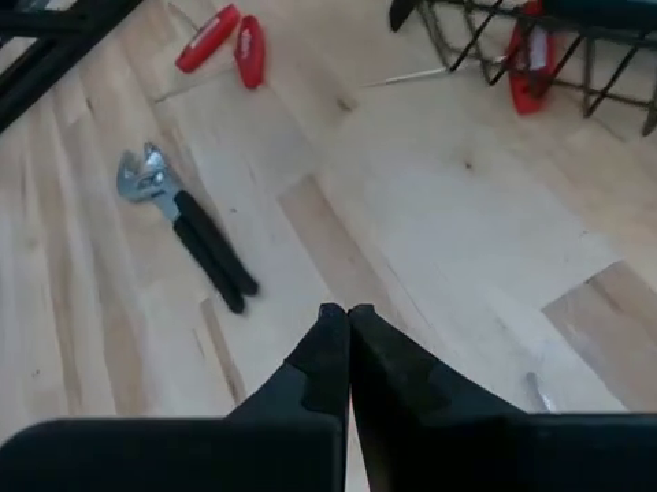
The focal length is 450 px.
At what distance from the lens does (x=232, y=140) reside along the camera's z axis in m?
0.356

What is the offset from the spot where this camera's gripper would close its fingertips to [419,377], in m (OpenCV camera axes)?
(0.009, 0.001, -0.041)

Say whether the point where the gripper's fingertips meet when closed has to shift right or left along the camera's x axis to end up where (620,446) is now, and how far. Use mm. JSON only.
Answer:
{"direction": "right", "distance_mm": 18}

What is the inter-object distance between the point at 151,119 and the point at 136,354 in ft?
0.736

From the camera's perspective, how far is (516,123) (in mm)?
262

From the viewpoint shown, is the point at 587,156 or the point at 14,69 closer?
the point at 587,156

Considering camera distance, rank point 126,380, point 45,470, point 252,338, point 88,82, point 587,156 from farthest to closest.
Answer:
1. point 88,82
2. point 126,380
3. point 252,338
4. point 587,156
5. point 45,470

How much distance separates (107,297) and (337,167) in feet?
0.700

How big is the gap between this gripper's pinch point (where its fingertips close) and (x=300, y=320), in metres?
0.166

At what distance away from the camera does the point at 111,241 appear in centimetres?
37.3

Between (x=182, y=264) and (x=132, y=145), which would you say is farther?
(x=132, y=145)

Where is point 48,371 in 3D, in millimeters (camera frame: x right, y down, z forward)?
(-228, 102, 347)

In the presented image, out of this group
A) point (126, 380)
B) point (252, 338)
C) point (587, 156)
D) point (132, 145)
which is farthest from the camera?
point (132, 145)

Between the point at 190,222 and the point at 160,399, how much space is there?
5.00 inches

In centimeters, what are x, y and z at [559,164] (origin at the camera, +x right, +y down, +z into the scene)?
(12.4, -4.4, 24.3)

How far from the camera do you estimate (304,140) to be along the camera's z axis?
324 millimetres

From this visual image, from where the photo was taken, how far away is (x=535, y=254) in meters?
0.231

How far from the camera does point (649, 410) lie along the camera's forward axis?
0.191 metres

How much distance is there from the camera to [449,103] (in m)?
0.285

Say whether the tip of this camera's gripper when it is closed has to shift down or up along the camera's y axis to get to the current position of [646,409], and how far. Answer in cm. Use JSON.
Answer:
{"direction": "down", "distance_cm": 5.0}

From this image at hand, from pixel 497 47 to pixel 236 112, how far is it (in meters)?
0.201

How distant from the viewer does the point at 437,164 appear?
0.895 ft

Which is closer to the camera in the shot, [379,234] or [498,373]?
[498,373]

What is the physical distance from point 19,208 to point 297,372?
507 millimetres

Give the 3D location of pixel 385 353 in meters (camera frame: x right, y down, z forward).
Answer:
(0.010, 0.019, 0.077)

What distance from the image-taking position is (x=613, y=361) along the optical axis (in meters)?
0.202
